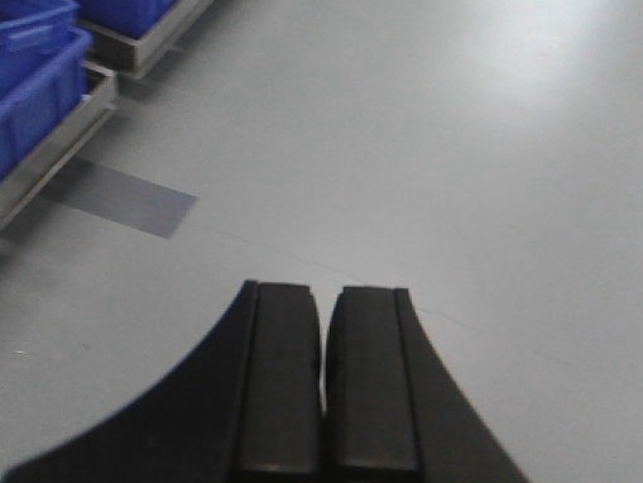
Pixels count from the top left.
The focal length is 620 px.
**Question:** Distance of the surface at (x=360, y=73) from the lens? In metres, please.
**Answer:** 1.820 m.

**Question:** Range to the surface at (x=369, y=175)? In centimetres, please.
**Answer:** 154.4 cm.

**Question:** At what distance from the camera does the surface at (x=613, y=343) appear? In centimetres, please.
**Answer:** 127.0 cm.

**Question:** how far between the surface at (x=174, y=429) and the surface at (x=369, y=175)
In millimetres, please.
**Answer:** 1475 mm.

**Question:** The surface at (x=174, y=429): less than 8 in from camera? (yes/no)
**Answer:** Yes.

